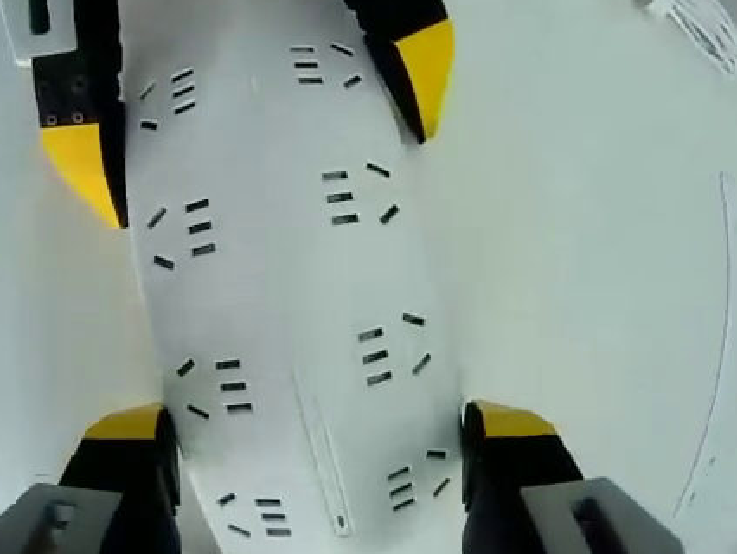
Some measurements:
Operator: how far away is the spot at (163, 180) from the camera in this shot
Answer in millimetres. Format: JSON
Robot: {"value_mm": 96}
Operator: What is the direct line distance between the spot at (163, 180) and the spot at (455, 255)? Answer in millimetres. Format: JSON
Robot: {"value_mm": 106}
Operator: Is it the spot at (455, 255) or the spot at (457, 392) that's closer to the camera? Format: JSON
Robot: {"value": "spot at (457, 392)"}
Operator: the spot at (583, 90) or the spot at (369, 331) nearer to camera
Format: JSON
Robot: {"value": "spot at (369, 331)"}
